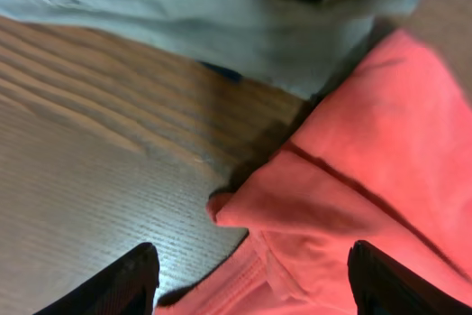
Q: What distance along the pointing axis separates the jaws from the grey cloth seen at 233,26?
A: approx. 4.1 inches
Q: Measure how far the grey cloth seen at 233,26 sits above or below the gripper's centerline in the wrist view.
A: 2.5 inches up
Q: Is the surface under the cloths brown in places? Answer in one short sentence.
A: Yes, parts of the surface look brown.
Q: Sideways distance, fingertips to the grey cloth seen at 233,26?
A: 0.4 inches left
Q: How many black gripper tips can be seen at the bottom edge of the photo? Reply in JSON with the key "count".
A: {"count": 2}
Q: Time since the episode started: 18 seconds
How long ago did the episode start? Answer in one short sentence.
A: The episode started 18 seconds ago.
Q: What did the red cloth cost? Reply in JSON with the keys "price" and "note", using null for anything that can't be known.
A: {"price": null, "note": "The photo doesn't show what the cloth cost."}
